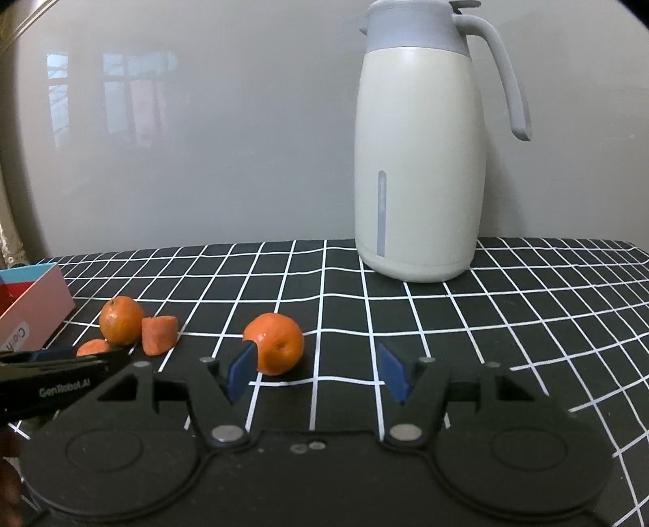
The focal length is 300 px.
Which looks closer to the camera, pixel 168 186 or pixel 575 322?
pixel 575 322

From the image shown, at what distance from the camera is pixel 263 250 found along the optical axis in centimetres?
35.2

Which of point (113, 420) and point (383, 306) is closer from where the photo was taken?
point (113, 420)

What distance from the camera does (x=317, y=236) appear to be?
15.58 inches

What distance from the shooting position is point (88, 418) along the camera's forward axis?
50mm

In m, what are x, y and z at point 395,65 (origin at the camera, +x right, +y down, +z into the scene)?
(0.061, -0.165, 0.191)

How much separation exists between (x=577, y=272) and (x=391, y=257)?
0.24 meters

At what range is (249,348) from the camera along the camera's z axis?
0.389 feet

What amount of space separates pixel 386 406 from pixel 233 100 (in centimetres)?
36.3

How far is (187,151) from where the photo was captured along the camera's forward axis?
35.4 centimetres

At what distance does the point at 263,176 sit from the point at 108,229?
0.29m

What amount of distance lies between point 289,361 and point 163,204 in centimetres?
33.6

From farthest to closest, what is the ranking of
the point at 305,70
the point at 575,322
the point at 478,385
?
1. the point at 305,70
2. the point at 575,322
3. the point at 478,385

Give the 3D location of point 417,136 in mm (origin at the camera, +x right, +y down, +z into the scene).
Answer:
(77, -107, 209)

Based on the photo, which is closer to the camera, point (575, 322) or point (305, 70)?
point (575, 322)

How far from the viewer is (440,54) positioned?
0.573ft

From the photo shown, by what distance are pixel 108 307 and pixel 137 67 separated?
341 millimetres

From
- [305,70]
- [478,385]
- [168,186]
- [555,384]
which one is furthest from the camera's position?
[168,186]

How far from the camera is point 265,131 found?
1.112ft

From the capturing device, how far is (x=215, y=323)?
23.8 cm

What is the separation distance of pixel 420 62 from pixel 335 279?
0.674ft

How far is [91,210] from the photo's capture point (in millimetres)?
404

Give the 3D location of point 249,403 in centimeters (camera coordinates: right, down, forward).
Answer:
(-4.2, 7.8, 16.9)
